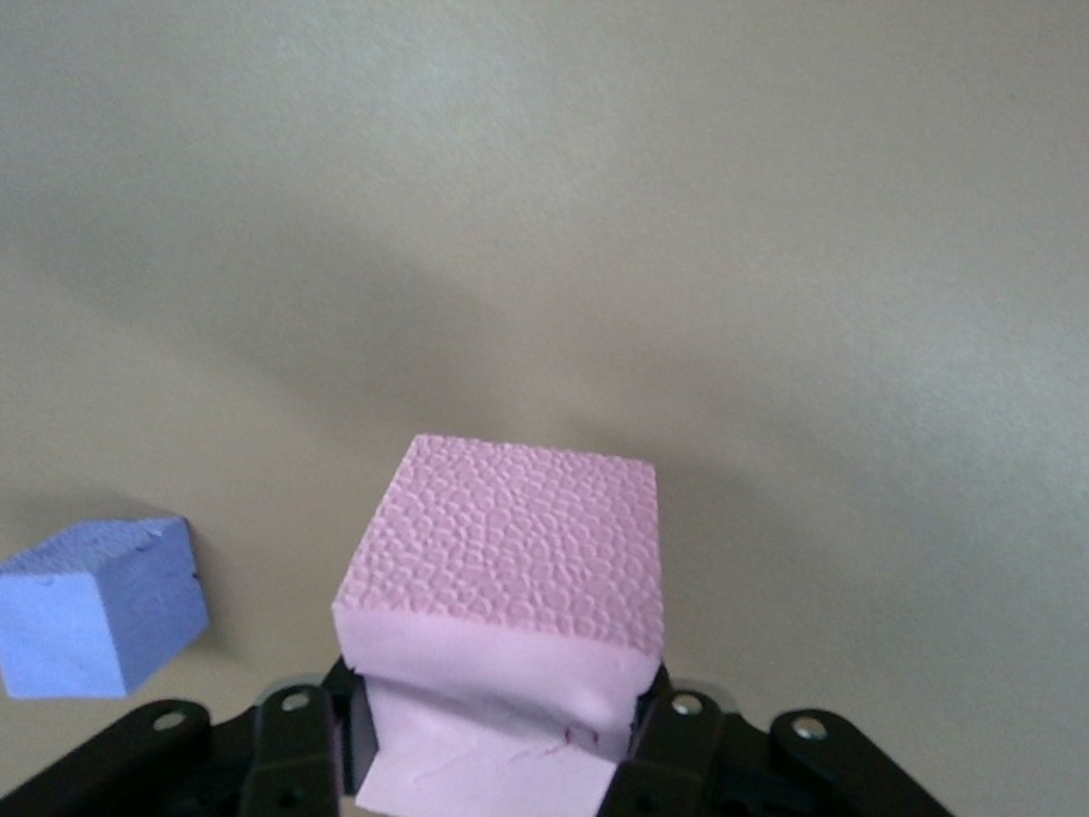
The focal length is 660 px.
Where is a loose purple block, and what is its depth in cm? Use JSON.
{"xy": [104, 606], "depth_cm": 27.5}
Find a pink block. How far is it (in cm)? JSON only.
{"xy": [502, 572], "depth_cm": 12.5}
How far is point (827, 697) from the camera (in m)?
0.311
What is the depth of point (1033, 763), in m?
0.308
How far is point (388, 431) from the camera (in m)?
0.300
